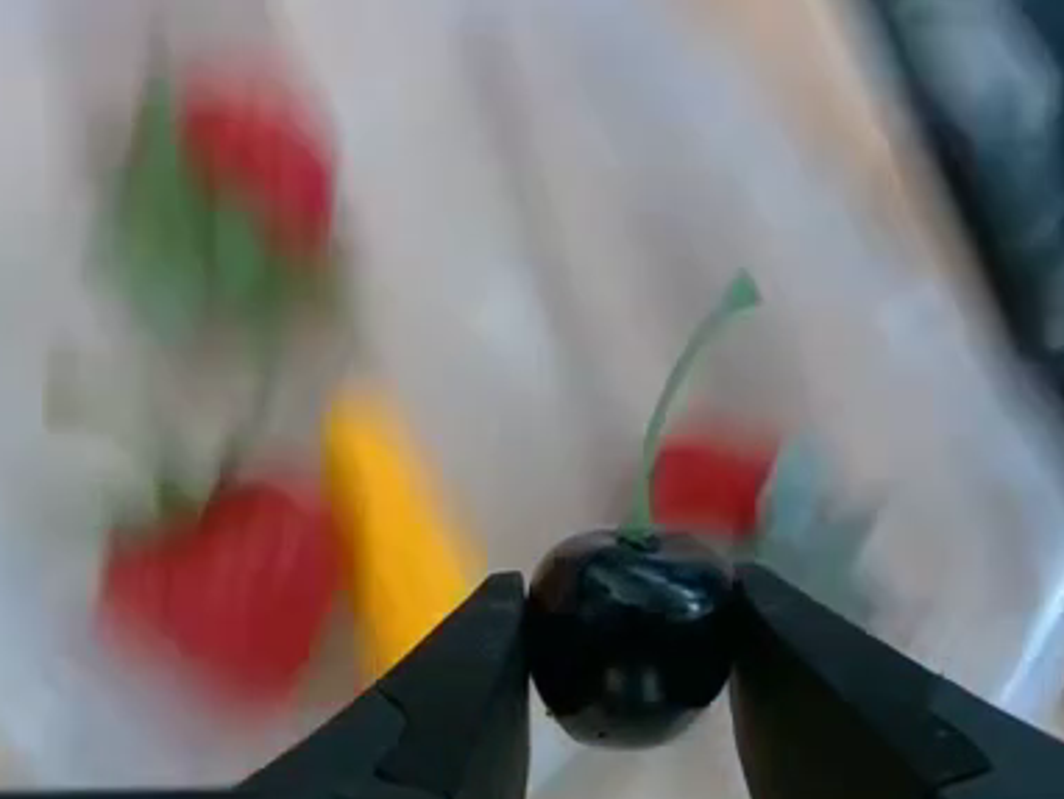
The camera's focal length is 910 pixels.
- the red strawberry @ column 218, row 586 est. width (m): 0.029
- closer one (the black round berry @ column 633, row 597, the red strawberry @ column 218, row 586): black round berry
